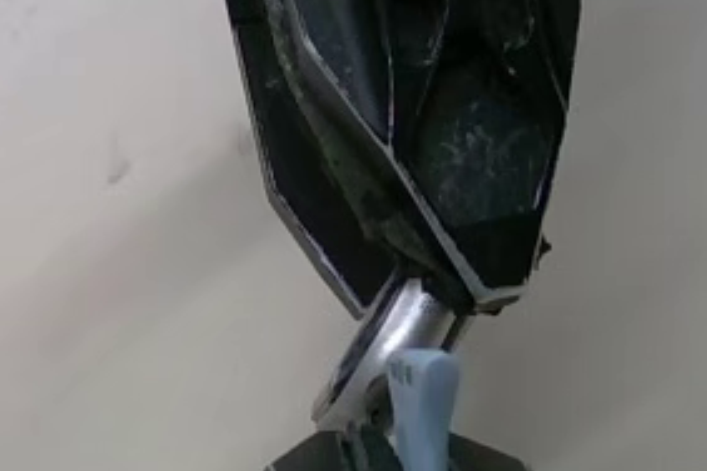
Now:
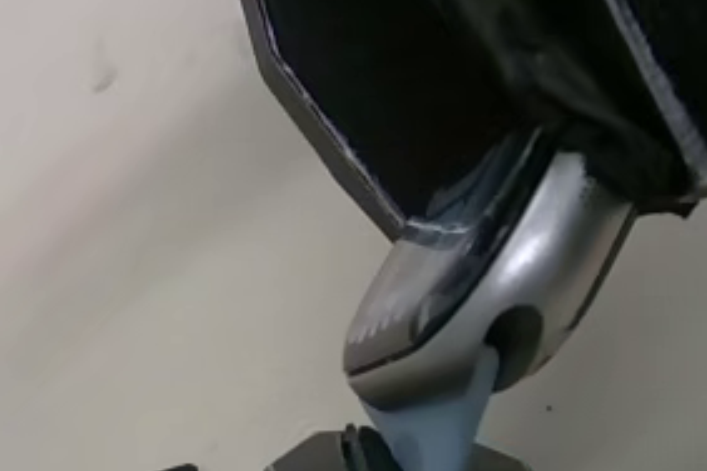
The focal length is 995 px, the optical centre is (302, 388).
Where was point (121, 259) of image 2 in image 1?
[125, 339]
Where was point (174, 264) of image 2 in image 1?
[171, 345]
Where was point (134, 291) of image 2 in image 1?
[135, 369]
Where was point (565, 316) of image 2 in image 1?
moved
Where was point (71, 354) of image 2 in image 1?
[77, 424]
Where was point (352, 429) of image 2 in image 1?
on the gripper
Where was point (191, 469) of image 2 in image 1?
out of view
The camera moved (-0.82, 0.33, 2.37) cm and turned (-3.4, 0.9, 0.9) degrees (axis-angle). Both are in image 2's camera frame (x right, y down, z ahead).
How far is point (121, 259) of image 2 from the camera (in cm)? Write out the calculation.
Same point in image 1: (125, 339)
Lens distortion: small
With the camera's turn undone = (125, 339) rotated by (3.4, -0.9, -0.9) degrees = (107, 282)
Parallax in y = 282 − 259 = 23 px
Pixels from centre = 282 − 388 = -106 px
Depth = (focal length × move down − pixels from centre × move ahead) / parallax = (995 × 0.33 − (-106) × 2.37) / 23 = (328.35 − (-251.22)) / 23 = 579.57 / 23 = 25.2 cm
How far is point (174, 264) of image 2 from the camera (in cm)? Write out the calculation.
Same point in image 1: (171, 345)
Lens distortion: small
With the camera's turn undone = (171, 345) rotated by (3.4, -0.9, -0.9) degrees = (153, 288)
Parallax in y = 288 − 264 = 24 px
Pixels from centre = 288 − 388 = -100 px
Depth = (focal length × move down − pixels from centre × move ahead) / parallax = (995 × 0.33 − (-100) × 2.37) / 24 = (328.35 − (-237)) / 24 = 565.35 / 24 = 23.6 cm
